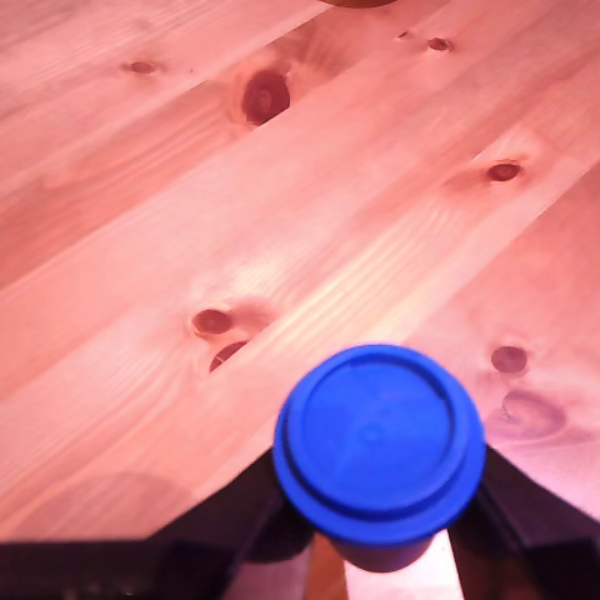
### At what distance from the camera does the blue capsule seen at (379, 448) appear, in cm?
About 8.3 cm.

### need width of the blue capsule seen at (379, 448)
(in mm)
Close to 32 mm.

